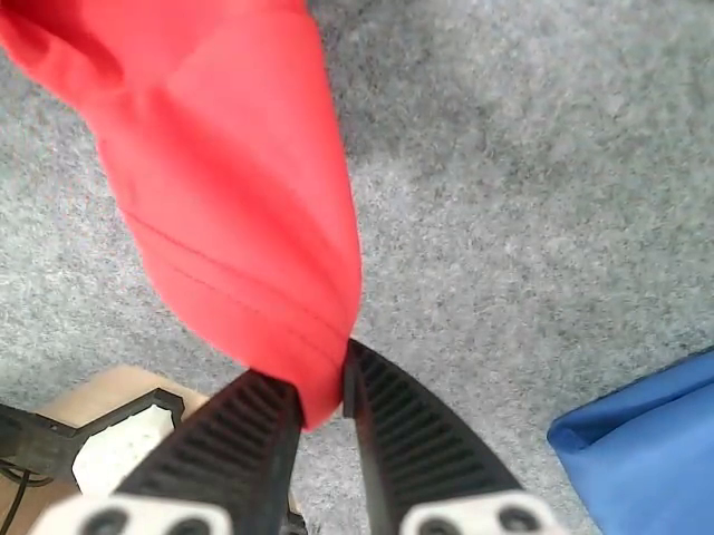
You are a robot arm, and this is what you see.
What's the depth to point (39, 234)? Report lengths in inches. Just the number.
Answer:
8.5
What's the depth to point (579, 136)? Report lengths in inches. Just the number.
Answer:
7.5
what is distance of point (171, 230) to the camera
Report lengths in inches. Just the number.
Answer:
5.2
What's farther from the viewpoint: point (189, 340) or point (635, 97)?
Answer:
point (189, 340)
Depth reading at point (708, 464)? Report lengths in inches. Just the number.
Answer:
9.0
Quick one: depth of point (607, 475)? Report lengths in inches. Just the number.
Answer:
8.8
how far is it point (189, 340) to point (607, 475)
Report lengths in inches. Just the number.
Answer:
7.8
